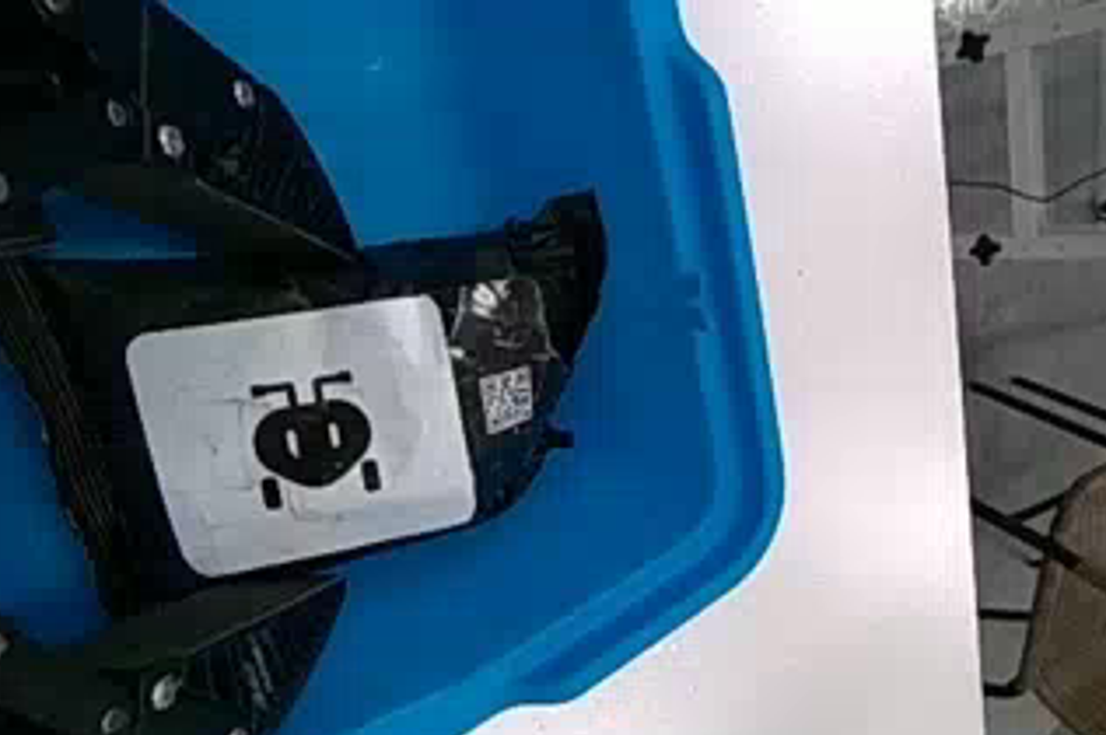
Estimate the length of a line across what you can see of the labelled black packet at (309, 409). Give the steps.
Physical size ~ 11.2 cm
Edge pixels: (50, 440), (568, 379)
Size in the image = sqrt((568 - 50)**2 + (440 - 379)**2) = 522 px
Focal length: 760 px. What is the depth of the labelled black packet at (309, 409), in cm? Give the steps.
Depth = focal length * physical size / size in the image = 760 * 11.2 / 522 = 16.3 cm
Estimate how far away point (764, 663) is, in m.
0.323
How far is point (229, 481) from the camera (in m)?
0.157
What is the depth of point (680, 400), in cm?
18.8
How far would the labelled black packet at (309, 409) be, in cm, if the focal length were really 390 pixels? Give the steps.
Depth = focal length * physical size / size in the image = 390 * 11.2 / 522 = 8.4 cm
